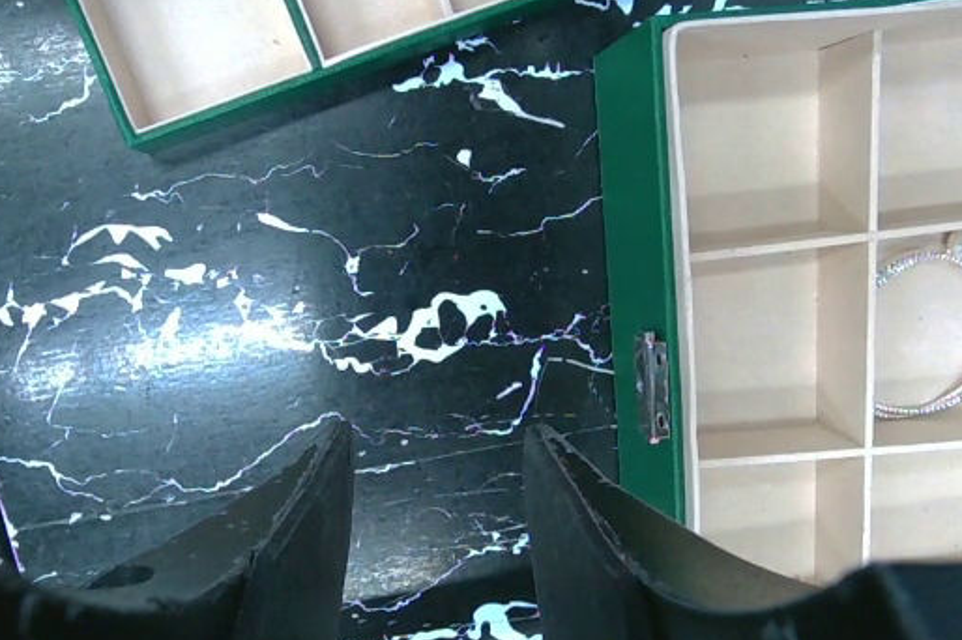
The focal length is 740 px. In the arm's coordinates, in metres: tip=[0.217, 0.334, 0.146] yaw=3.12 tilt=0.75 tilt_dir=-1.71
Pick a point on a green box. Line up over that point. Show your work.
Green box: pixel (637, 259)
Going straight down, the gripper lands at: (401, 349)
Error right in the image ≈ 0.079 m
Error up in the image ≈ 0.035 m
Image right, in the arm's axes = (cos(yaw), sin(yaw)) = (cos(3.12), sin(3.12)) = (-1.000, 0.022)
Image up, in the arm's axes = (-sin(yaw), cos(yaw)) = (-0.022, -1.000)
Move = error right × image right + error up × image up = 0.079 × (-1.000, 0.022) + 0.035 × (-0.022, -1.000) = (-0.080, -0.033) m
New position = tip + move = (0.217, 0.334) + (-0.080, -0.033) = (0.137, 0.301) m
Length of the move = √((-0.080)² + (-0.033)²) = 0.087 m
Lined up already (within 0.02 m)? 0.087 ≥ 0.02, so no
